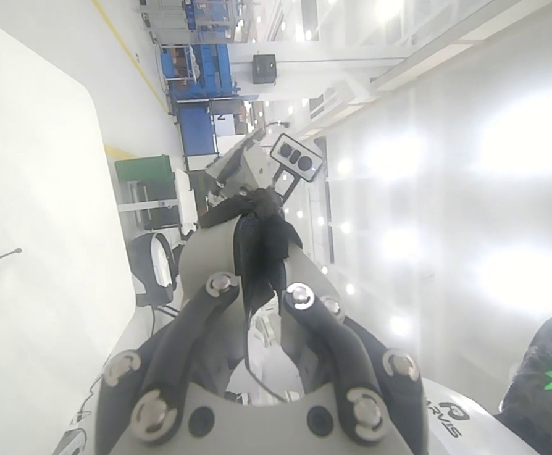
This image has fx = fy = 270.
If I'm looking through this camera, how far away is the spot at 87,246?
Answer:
0.50 m
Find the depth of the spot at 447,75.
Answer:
3.33 m
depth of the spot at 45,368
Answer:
0.35 m
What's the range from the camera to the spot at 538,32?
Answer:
2.43 m
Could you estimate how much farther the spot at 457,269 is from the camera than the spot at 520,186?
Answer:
0.81 m
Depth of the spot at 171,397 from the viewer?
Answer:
0.07 m
